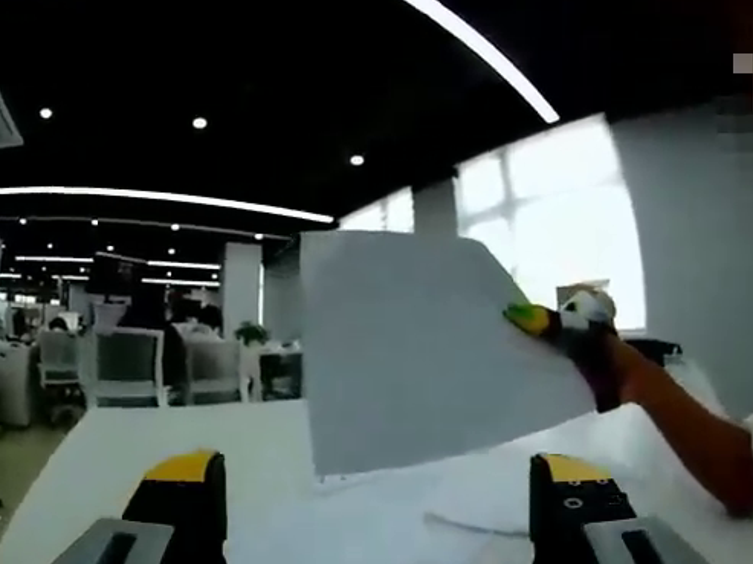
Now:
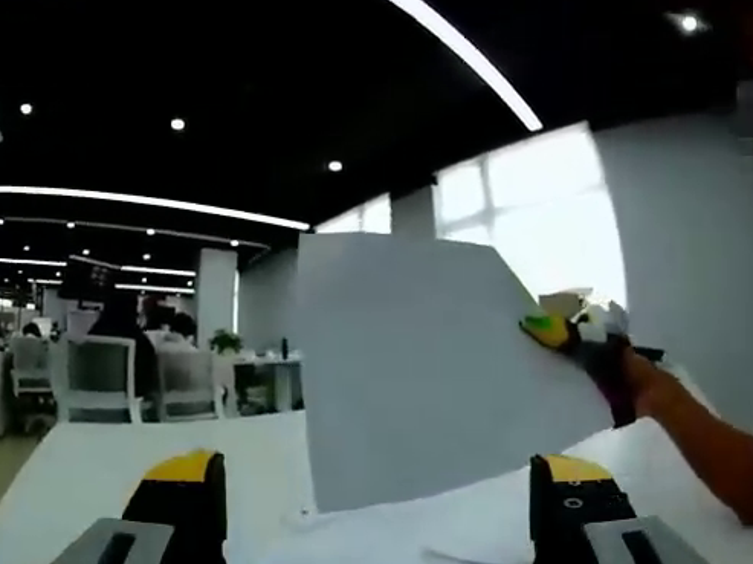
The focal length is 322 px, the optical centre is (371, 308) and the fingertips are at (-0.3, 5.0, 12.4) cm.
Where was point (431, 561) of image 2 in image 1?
[432, 525]
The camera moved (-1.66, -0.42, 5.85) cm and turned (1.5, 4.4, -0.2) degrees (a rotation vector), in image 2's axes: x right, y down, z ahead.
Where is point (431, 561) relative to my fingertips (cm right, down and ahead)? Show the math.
In image 1: (432, 525)
Lens distortion: too large to triangulate
Depth by eye ≈ 26.2 cm
Right of the camera ≈ 6.4 cm
Down from the camera ≈ 27.2 cm
From the fingertips = (right, down, depth) - fingertips = (6.4, 27.2, 26.2) - (-0.3, 5.0, 12.4) = (6.7, 22.2, 13.8) cm
Would closing now pinch that exact spot? no
